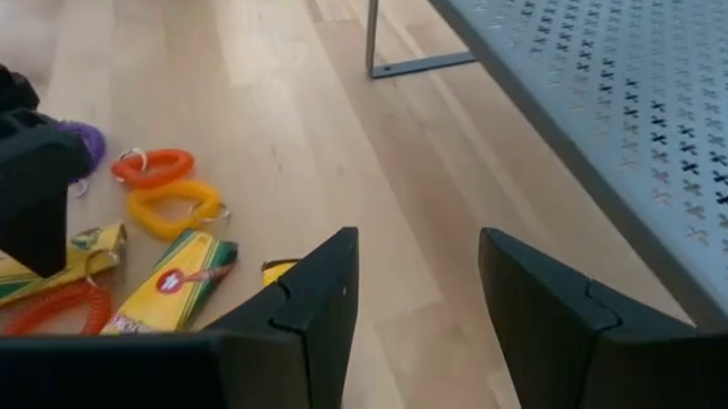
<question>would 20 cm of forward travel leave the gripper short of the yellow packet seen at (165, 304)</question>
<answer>Nope</answer>
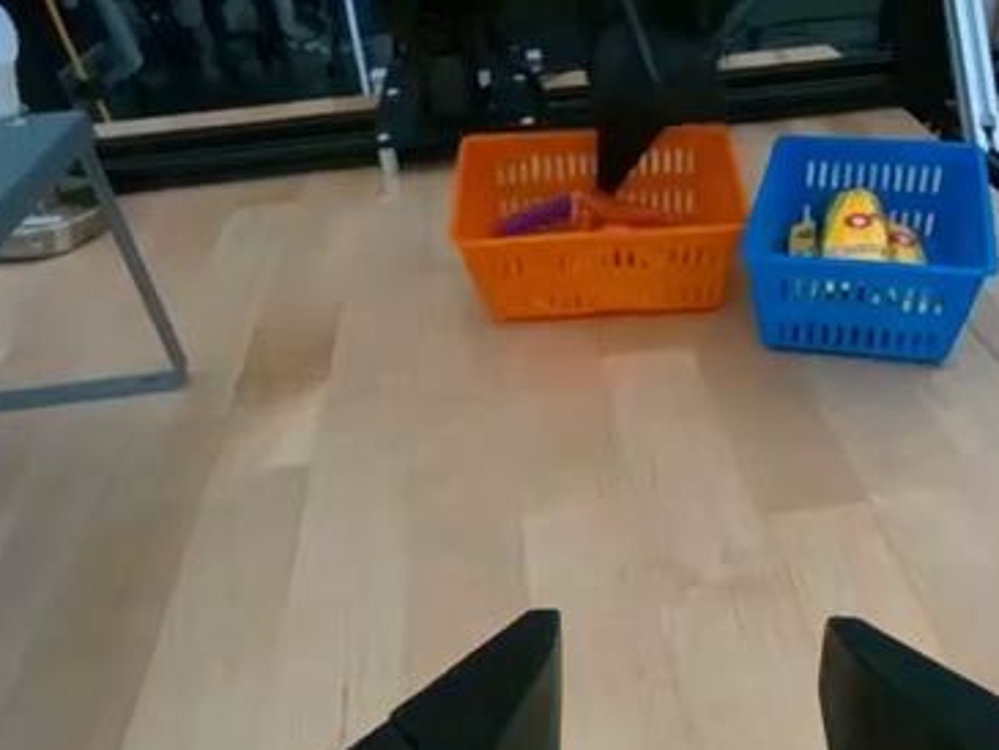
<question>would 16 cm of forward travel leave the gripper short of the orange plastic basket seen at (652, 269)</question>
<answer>Yep</answer>
